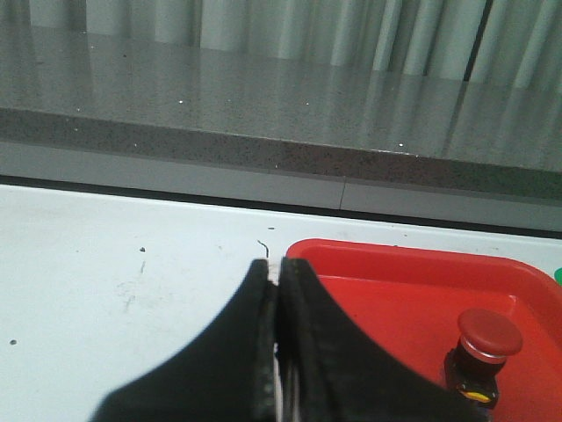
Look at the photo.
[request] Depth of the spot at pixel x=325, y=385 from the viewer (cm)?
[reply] about 6.6 centimeters
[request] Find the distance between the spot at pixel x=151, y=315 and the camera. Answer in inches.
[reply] about 14.2 inches
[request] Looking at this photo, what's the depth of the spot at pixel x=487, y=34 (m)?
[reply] about 1.119 meters
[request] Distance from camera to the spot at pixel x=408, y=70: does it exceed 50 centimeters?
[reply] yep
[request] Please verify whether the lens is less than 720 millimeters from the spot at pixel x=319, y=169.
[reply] yep
